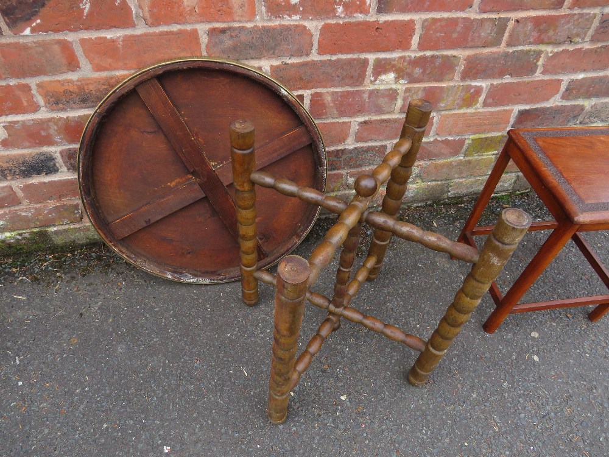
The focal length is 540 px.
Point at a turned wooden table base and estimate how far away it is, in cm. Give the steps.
Location: (349, 239)
Edges: (242, 278), (527, 226)
Span in pixels = sqrt((527 - 242)**2 + (278 - 226)**2) = 290 px
True span ~ 49.8 cm
Distance from the camera = focal length * true span / span in pixels = 540 * 49.8 / 290 = 92.7 cm
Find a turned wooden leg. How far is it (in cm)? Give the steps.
Location: (245, 206)
Edges: (241, 120), (250, 305)
Span in pixels = sqrt((250 - 241)**2 + (305 - 120)**2) = 185 px
True span ~ 34.1 cm
Distance from the camera = focal length * true span / span in pixels = 540 * 34.1 / 185 = 99.5 cm
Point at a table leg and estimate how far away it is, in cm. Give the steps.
Location: (530, 274)
Edges: (485, 330), (570, 223)
Span in pixels = sqrt((570 - 485)**2 + (330 - 223)**2) = 137 px
True span ~ 26.5 cm
Distance from the camera = focal length * true span / span in pixels = 540 * 26.5 / 137 = 104.5 cm
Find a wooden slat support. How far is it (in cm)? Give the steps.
Location: (198, 193)
Edges: (112, 231), (307, 133)
Span in pixels = sqrt((307 - 112)**2 + (231 - 133)**2) = 218 px
True span ~ 46.0 cm
Distance from the camera = focal length * true span / span in pixels = 540 * 46.0 / 218 = 113.9 cm
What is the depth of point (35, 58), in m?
0.97
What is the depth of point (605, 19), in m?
1.15
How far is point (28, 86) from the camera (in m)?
1.00
